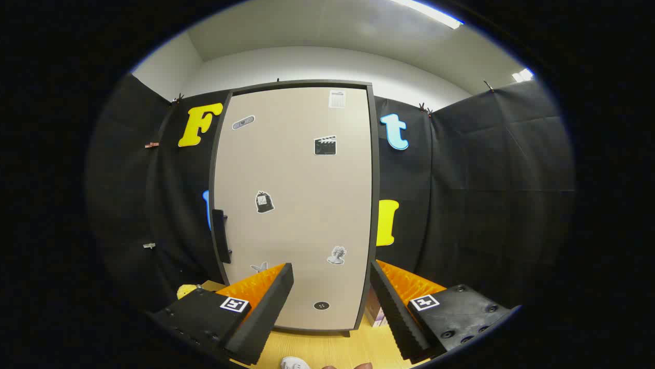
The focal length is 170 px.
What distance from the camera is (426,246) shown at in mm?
872

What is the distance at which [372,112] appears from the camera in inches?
14.30

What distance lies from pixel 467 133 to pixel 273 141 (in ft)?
3.237

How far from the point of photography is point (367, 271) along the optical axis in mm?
344

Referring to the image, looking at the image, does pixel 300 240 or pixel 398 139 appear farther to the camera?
pixel 398 139

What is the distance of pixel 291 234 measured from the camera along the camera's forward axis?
34.7 cm

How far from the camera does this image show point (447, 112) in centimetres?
79.8

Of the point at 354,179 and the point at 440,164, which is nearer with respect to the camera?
the point at 354,179

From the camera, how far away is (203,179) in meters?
0.754

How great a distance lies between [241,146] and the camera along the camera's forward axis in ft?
1.176

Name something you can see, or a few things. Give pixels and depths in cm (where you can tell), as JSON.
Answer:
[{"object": "box", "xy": [376, 313]}, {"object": "pale wooden floor", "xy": [328, 351]}, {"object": "black cloth wall", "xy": [473, 195], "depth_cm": 64.6}, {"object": "ceiling light strip", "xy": [426, 11]}]

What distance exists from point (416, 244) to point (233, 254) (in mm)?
994

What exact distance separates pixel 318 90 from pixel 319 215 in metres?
0.351

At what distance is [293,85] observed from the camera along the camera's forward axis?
1.251 feet

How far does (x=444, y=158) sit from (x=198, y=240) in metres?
1.528

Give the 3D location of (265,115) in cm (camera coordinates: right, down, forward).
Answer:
(-15.2, -19.3, 36.5)

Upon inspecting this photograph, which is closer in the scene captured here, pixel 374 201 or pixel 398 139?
pixel 374 201

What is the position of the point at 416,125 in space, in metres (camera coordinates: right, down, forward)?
(0.566, -0.446, 0.927)
